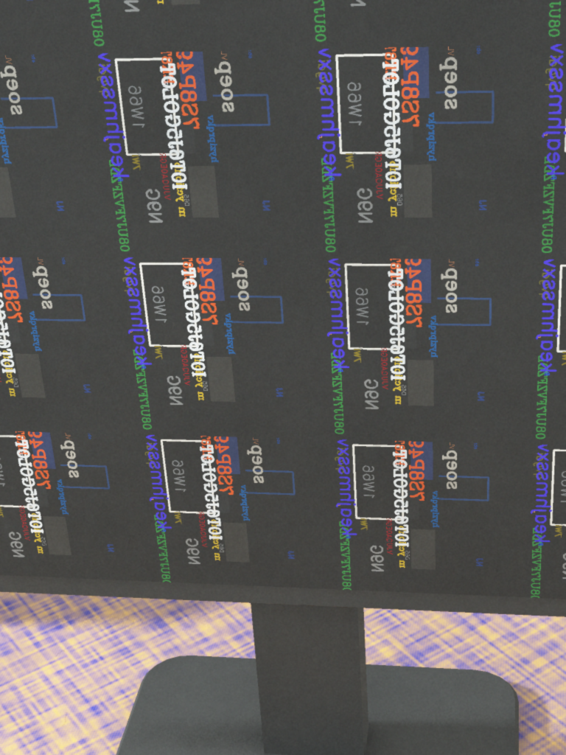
1. What distance separates the spot at column 292, row 185 from the camera, in cm?
58.1 cm
2. What's the camera depth reading for the spot at column 307, row 164, in cm?
57.5 cm
3. Please identify which of the spot at column 441, row 708 and the spot at column 349, row 334 is nearest the camera.
the spot at column 349, row 334
4. Find out if the spot at column 194, row 18 is farther than 100 cm from the camera
Answer yes or no.
no
